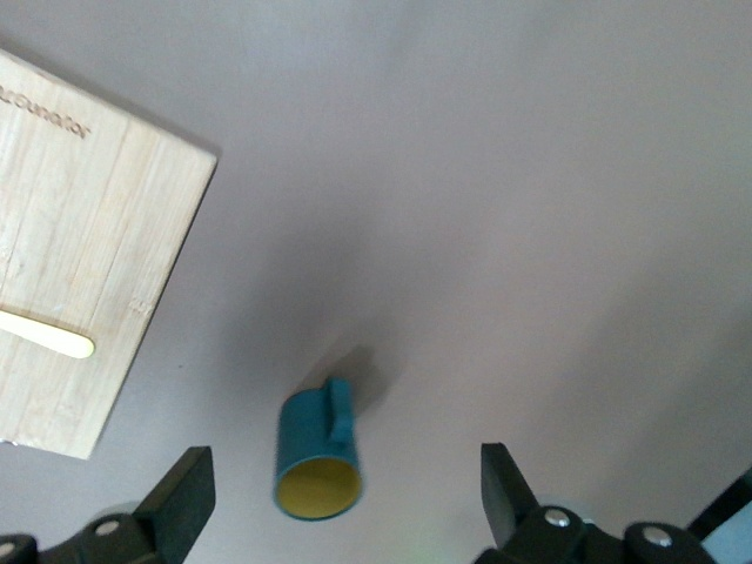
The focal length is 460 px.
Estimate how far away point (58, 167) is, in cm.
32.3
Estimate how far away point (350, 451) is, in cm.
38.4
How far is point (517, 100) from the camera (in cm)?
37.9
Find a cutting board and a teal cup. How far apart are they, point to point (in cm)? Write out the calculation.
Cutting board: at (102, 188), depth ≈ 33.4 cm
Teal cup: at (307, 435), depth ≈ 39.3 cm
Difference in the image plane ≈ 24.7 cm
Depth difference = 39.3 - 33.4 = 5.9 cm
Distance = √(difference in the image plane² + depth difference²) = √(24.7² + 5.9²) = 25.4 cm
